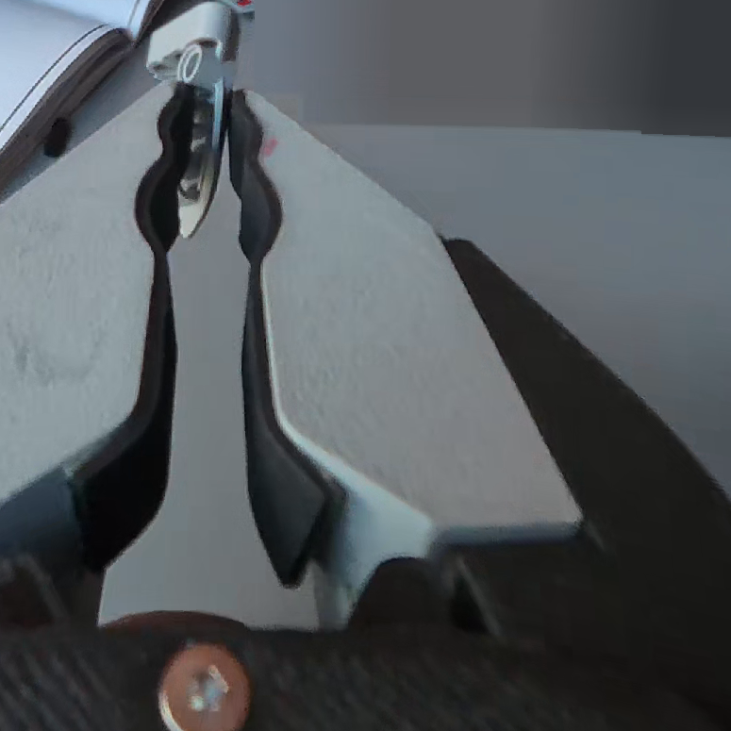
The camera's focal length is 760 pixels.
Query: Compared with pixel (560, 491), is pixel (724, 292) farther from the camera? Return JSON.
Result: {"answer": true}
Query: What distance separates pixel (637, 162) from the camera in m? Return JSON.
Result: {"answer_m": 0.256}
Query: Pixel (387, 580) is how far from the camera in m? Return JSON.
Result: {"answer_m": 0.067}
